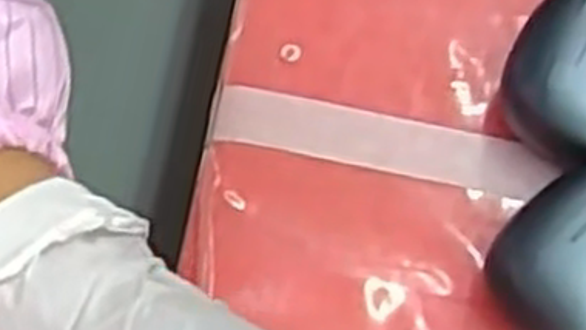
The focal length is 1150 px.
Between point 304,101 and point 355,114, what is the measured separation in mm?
17

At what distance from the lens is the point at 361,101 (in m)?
0.36

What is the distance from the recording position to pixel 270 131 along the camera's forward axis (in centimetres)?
35.5

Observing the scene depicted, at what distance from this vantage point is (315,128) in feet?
1.16

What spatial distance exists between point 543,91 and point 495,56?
3.4 cm

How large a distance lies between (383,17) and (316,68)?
0.095ft

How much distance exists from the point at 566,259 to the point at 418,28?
0.339 feet

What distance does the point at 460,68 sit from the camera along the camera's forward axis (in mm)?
362

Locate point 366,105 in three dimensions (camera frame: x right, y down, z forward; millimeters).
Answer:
(23, -18, 358)

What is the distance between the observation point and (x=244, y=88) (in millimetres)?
361

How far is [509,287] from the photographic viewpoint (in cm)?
31.3

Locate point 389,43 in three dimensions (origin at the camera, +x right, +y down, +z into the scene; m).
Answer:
(0.031, -0.039, 0.369)

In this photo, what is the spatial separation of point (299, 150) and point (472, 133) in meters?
0.05

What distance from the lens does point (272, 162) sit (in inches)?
13.80

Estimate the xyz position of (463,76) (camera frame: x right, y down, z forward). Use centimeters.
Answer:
(5.4, -2.8, 36.1)

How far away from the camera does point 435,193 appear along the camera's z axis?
342 millimetres

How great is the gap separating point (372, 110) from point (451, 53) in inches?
1.28

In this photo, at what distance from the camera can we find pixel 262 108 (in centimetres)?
35.9
